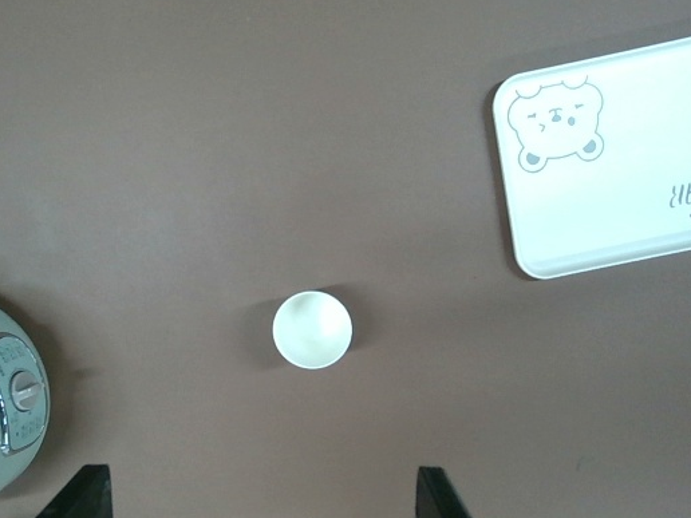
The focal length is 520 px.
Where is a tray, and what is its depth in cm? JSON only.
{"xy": [608, 139], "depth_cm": 55.7}
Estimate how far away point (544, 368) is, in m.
0.592
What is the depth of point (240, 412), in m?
0.605
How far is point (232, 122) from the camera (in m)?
0.564
